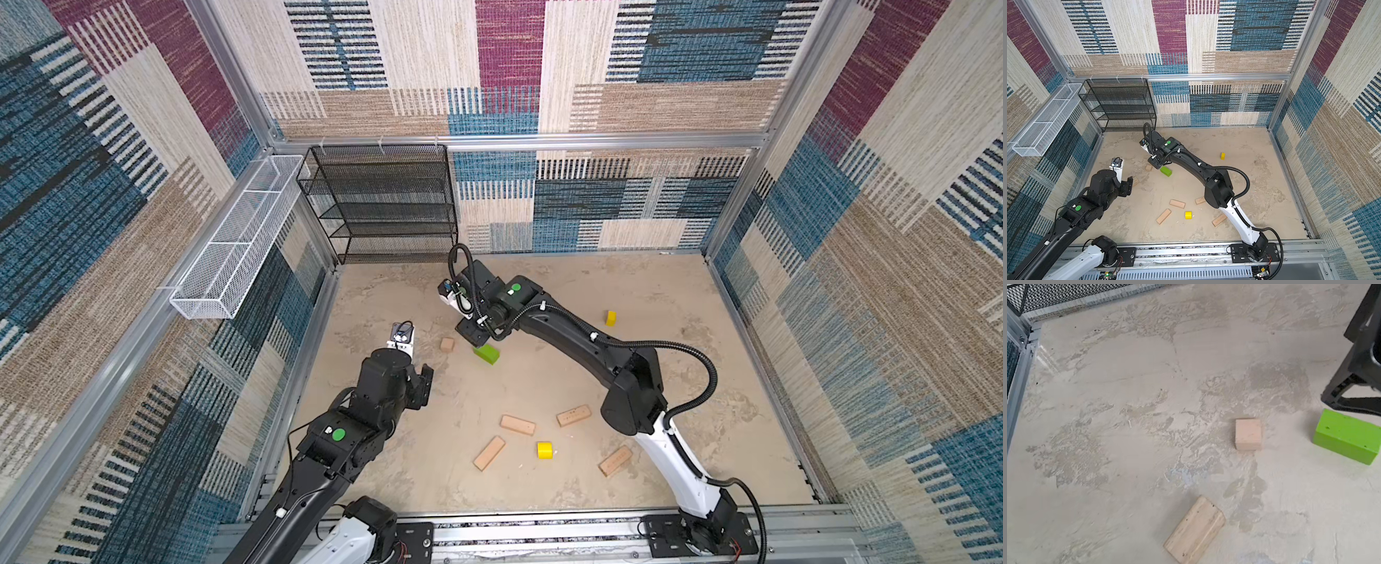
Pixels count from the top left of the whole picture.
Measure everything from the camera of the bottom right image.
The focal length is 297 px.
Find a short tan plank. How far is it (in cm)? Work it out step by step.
Position in the image: (1194, 533)
Edge pixels: (1180, 522), (1209, 544)
Size in the image = √((1209 − 1180)² + (544 − 522)²) = 36 px
Real size ≈ 3.4 cm
Distance from the camera = focal length × real size ÷ size in the image = 297 × 3.4 ÷ 36 = 28.0 cm
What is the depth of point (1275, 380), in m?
0.39
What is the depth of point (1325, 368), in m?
0.39
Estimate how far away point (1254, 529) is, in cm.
30.4
